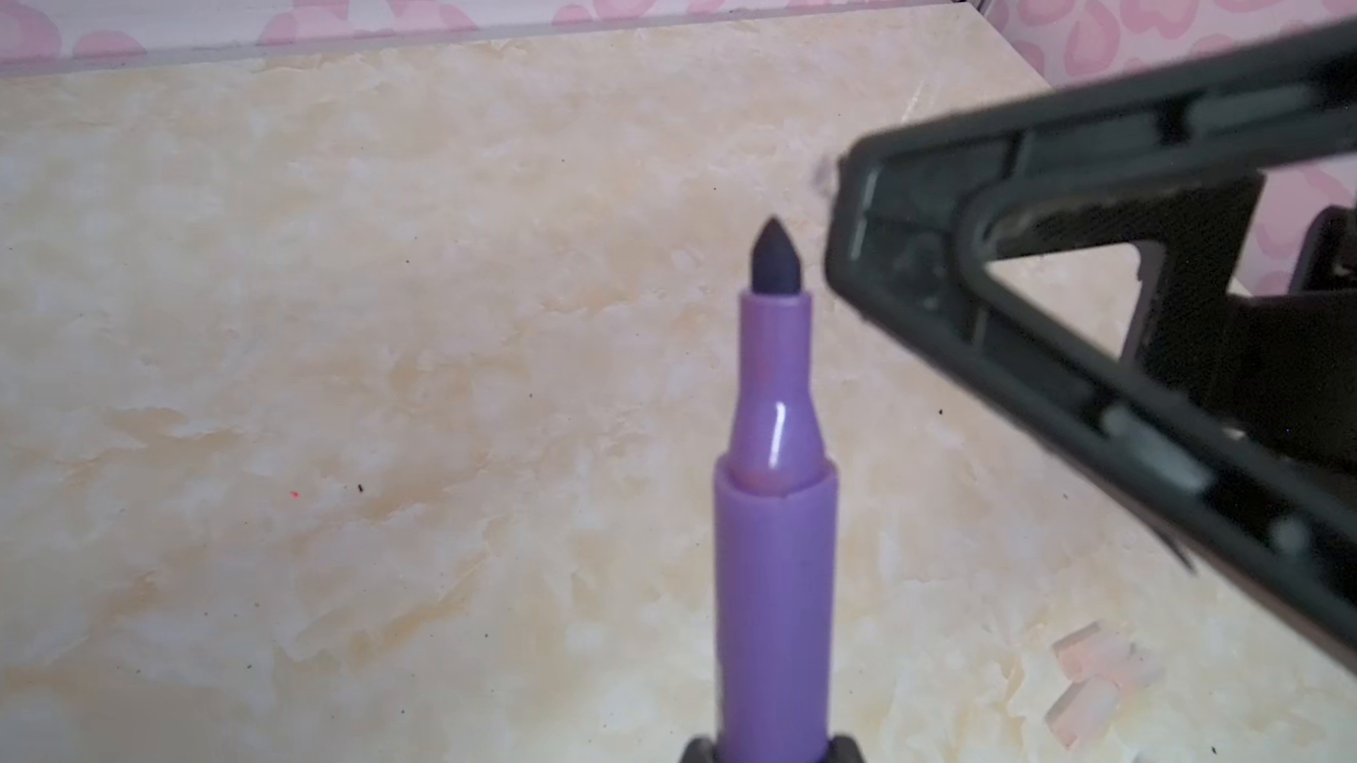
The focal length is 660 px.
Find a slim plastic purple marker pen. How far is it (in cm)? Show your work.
Position in the image: (775, 477)
Edge pixels: (716, 603), (832, 603)
Apparent size = 832 - 716 = 116 px
Physical size ≈ 1.3 cm
Depth = focal length * physical size / apparent size = 660 * 1.3 / 116 = 7.4 cm
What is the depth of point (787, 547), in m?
0.072
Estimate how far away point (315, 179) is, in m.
0.369
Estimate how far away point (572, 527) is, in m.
0.309
